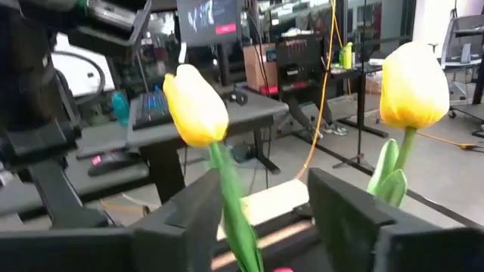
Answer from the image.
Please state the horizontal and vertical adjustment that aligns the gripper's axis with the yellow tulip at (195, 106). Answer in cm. 3.6 centimeters to the left; 2.6 centimeters up
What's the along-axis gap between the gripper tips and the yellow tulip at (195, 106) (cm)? 2.5 centimeters
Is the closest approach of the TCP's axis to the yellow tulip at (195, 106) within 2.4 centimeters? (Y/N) N
